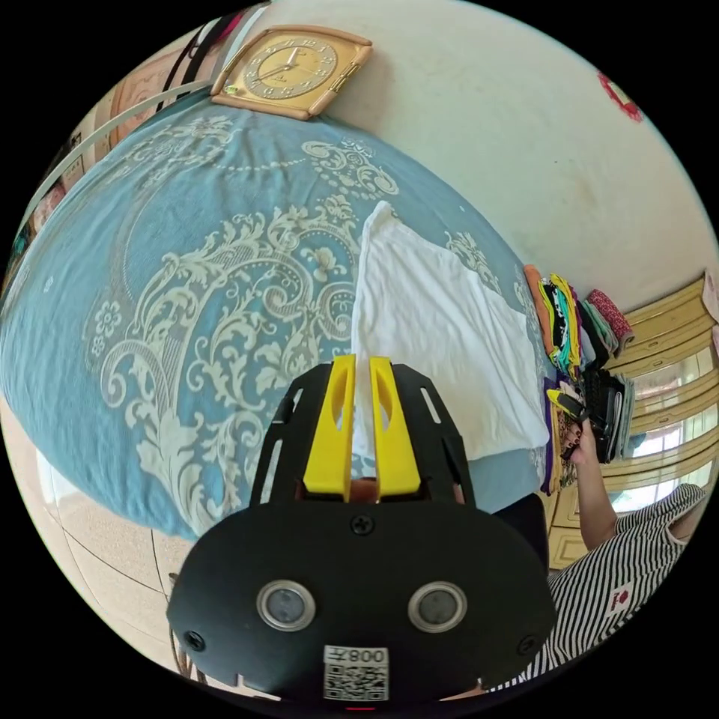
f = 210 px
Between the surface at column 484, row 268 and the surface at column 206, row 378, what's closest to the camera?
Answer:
The surface at column 206, row 378.
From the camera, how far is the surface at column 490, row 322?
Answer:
0.545 m.
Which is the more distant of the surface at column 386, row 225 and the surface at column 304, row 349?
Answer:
The surface at column 386, row 225.
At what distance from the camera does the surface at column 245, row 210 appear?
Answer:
0.278 m.
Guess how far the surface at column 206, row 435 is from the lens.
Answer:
0.197 m.
